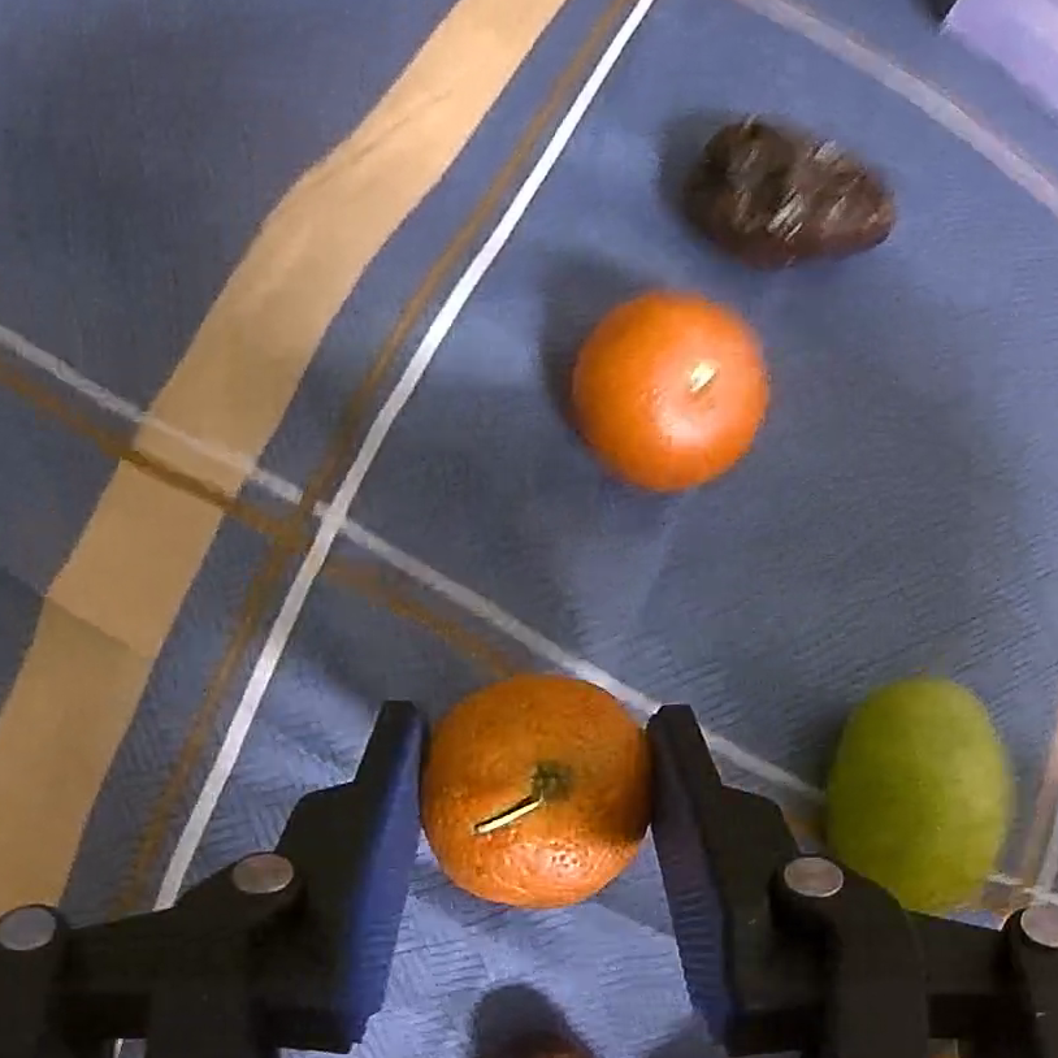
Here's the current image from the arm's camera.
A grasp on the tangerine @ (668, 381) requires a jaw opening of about 3.7 cm.
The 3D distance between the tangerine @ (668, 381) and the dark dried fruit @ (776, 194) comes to 6.3 cm.
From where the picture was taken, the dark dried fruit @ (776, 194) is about 16.5 cm away.
